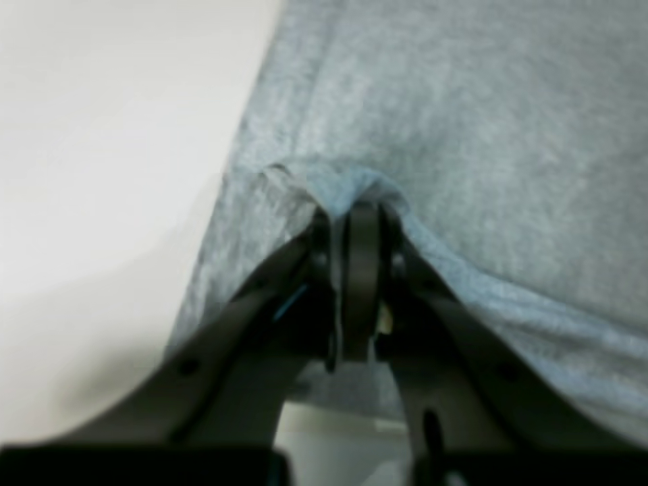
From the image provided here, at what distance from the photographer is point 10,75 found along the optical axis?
154 mm

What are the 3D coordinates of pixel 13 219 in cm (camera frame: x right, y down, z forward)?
(-12.3, -0.9, 15.6)

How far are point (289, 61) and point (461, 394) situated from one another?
0.544 ft

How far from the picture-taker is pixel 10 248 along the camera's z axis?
0.156 m

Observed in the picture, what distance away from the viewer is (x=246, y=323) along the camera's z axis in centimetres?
7.6

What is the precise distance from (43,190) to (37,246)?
23 mm

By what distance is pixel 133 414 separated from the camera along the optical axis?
57mm

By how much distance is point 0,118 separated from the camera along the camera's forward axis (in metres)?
0.154

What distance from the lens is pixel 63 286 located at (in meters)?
0.162

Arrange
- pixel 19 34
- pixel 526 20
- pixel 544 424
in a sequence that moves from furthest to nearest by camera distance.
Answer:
1. pixel 526 20
2. pixel 19 34
3. pixel 544 424

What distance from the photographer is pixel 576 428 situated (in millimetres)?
51

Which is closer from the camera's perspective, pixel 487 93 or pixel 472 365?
pixel 472 365

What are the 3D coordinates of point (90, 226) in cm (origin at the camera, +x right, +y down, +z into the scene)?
(-9.8, -0.7, 16.4)

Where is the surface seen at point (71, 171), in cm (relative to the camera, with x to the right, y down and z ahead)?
(-10.4, -3.0, 16.2)

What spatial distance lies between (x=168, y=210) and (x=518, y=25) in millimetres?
223

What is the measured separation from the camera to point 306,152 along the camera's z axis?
0.166 metres

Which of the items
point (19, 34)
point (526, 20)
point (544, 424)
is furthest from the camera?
point (526, 20)

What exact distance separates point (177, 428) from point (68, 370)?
0.464 feet

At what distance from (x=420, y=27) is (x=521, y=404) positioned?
19.1 centimetres

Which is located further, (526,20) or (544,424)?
(526,20)

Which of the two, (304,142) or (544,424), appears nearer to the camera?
(544,424)

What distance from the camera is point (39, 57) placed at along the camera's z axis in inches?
6.18

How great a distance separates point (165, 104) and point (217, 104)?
0.022 m
